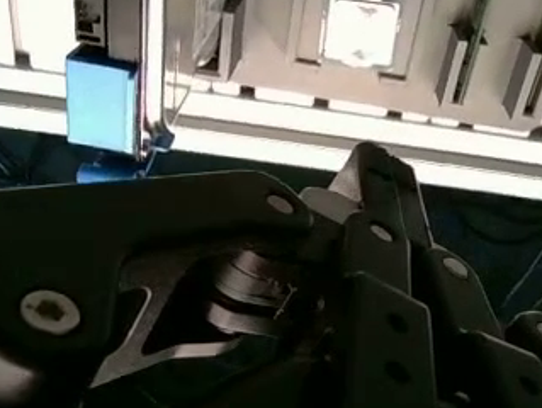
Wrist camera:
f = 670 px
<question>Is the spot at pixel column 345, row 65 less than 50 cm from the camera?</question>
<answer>Yes</answer>
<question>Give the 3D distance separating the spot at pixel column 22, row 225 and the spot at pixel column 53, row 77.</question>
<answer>30.8 cm</answer>
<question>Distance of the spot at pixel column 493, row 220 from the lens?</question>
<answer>133.9 cm</answer>
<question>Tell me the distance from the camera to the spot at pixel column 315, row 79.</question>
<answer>35.0 cm</answer>
